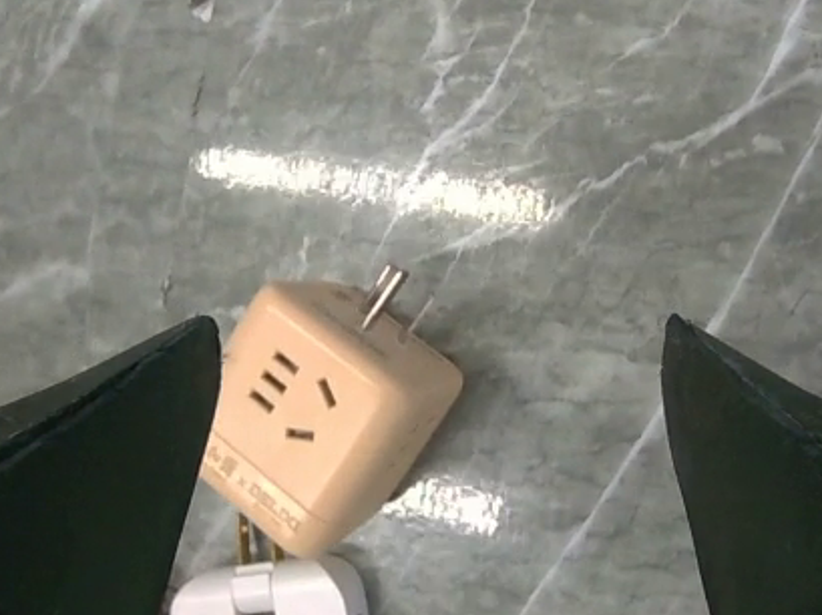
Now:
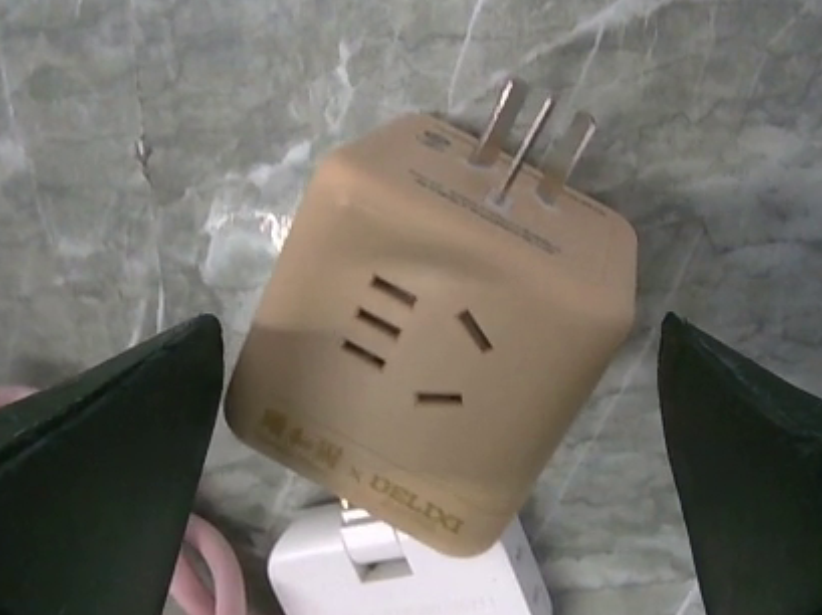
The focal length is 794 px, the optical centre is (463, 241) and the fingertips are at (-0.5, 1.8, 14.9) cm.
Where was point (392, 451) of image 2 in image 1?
[267, 467]
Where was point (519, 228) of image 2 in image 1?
[368, 342]
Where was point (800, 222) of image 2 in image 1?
[572, 388]
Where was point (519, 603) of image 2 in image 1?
out of view
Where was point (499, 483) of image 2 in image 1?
[329, 503]
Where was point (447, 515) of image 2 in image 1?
[291, 517]
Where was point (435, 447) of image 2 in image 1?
[292, 468]
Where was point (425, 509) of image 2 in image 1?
[278, 512]
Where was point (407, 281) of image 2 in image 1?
[295, 357]
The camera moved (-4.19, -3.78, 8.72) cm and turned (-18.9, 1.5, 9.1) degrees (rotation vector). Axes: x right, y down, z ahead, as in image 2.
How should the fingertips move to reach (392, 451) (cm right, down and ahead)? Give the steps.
Match in image 1: (267, 467)
Lens distortion: small
With the camera's turn undone = (267, 467) rotated by (18.9, -1.5, -9.1) degrees = (270, 229)
Shift in y = 229 - 451 = -222 px
Pixels from centre = 229 - 241 = -12 px
Depth = (focal length * move down - pixels from centre * move ahead) / shift = (794 * (-3.78) - (-12) * 8.72) / (-222) = (-3001.32 - (-104.64)) / (-222) = -2896.68 / (-222) = 13.0 cm
Right of the camera = (x - centre x) * depth / focal length = (392 - 463) * 13.0 / 794 = -1.2 cm
Down from the camera = (y - centre y) * depth / focal length = (451 - 241) * 13.0 / 794 = 3.4 cm
Offset = (right, down, depth) - fingertips = (-1.2, 3.4, 13.0) - (-0.5, 1.8, 14.9) = (-0.7, 1.6, -1.9) cm
Would the fingertips close on that exact spot? yes
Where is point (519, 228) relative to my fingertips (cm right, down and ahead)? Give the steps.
Match in image 1: (368, 342)
Lens distortion: small
With the camera's turn undone = (368, 342) rotated by (18.9, -1.5, -9.1) degrees = (342, 94)
Shift in x = 342 - 519 = -177 px
Pixels from centre = 342 - 463 = -121 px
Depth = (focal length * move right - pixels from centre * move ahead) / shift = (794 * (-4.19) - (-121) * 8.72) / (-177) = (-3326.86 - (-1055.12)) / (-177) = -2271.74 / (-177) = 12.8 cm
Right of the camera = (x - centre x) * depth / focal length = (519 - 463) * 12.8 / 794 = 0.9 cm
Down from the camera = (y - centre y) * depth / focal length = (228 - 241) * 12.8 / 794 = -0.2 cm
Offset = (right, down, depth) - fingertips = (0.9, -0.2, 12.8) - (-0.5, 1.8, 14.9) = (1.4, -2.0, -2.1) cm
Would the fingertips close on that exact spot? no
